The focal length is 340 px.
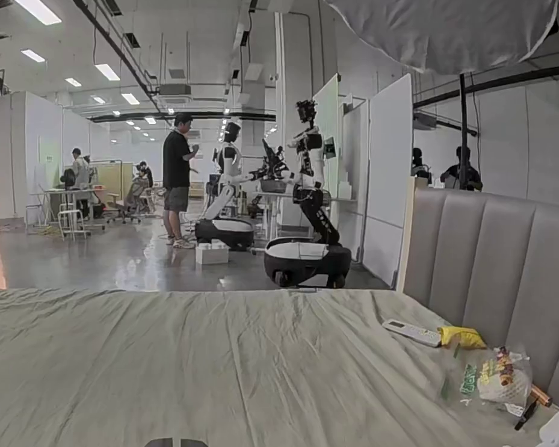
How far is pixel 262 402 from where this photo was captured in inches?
18.25

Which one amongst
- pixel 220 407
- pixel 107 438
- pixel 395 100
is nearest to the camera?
pixel 107 438

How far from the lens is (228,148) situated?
157.68 inches

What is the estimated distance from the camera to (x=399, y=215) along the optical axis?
2767 millimetres

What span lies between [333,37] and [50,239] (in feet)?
20.25

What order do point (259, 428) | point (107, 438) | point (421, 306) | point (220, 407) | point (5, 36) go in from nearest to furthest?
1. point (107, 438)
2. point (259, 428)
3. point (220, 407)
4. point (421, 306)
5. point (5, 36)

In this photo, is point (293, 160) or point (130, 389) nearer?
point (130, 389)

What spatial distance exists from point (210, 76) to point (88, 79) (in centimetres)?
273.1

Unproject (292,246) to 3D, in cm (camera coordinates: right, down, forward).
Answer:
(10.3, 18.1, 278.5)

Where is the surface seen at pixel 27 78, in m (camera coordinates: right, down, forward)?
(-5.168, -3.603, 5.815)

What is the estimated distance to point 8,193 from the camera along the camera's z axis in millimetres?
5480

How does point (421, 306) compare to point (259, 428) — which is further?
point (421, 306)

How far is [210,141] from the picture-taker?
691.0 centimetres

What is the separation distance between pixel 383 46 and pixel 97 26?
5486 mm

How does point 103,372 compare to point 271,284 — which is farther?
point 271,284

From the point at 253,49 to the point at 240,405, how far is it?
7.53 meters

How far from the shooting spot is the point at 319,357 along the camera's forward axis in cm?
63.0

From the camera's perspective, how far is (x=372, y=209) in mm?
3414

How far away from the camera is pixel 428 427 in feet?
1.41

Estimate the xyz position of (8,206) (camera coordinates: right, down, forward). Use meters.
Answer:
(-5.410, -0.624, 5.492)

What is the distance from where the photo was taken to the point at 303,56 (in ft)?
19.58

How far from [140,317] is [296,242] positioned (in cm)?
212.4

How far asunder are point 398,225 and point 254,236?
75.54 inches
